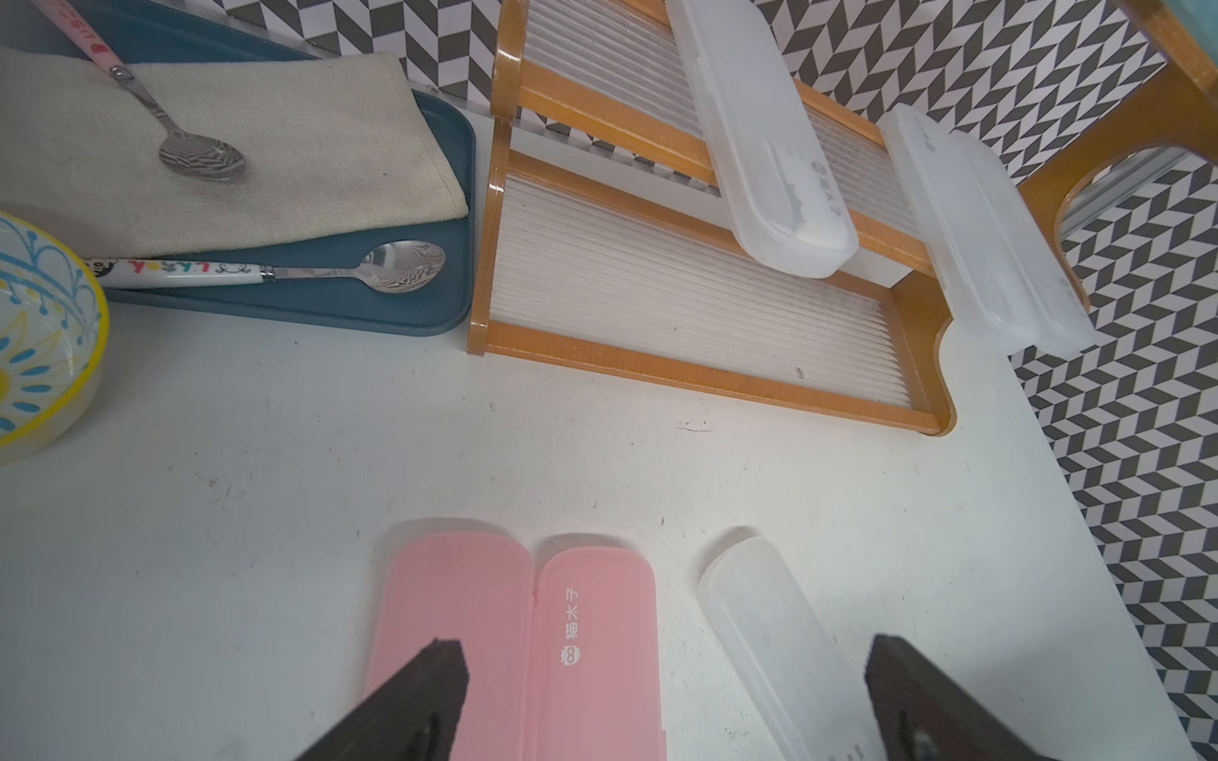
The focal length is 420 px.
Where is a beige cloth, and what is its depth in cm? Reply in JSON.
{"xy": [323, 122], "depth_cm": 30.6}
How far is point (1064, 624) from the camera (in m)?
0.465
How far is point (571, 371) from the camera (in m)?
0.331
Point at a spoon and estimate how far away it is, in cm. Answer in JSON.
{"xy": [200, 156], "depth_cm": 25.8}
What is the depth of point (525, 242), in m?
0.351
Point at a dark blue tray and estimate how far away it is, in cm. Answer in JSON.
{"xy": [146, 30], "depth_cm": 29.4}
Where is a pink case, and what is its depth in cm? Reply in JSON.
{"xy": [556, 701], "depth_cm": 24.3}
